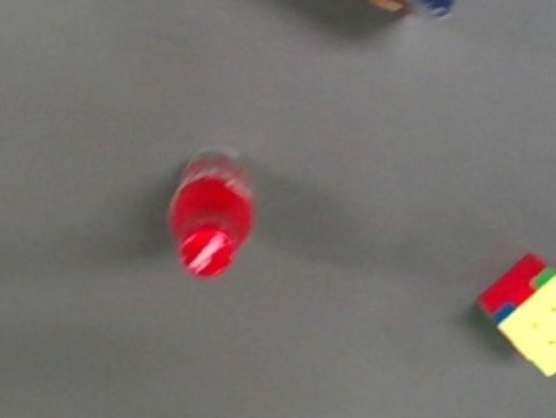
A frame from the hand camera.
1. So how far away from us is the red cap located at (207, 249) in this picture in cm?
42.7 centimeters.
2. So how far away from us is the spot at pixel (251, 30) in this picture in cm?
58.2 centimeters.
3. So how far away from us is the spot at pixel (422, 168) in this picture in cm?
61.5 centimeters.
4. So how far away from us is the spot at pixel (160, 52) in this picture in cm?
58.2 centimeters.
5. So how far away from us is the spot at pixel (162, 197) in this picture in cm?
60.9 centimeters.
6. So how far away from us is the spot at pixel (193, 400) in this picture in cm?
65.2 centimeters.
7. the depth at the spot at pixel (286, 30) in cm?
58.4 centimeters.
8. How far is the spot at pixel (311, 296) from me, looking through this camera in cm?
63.5 centimeters.
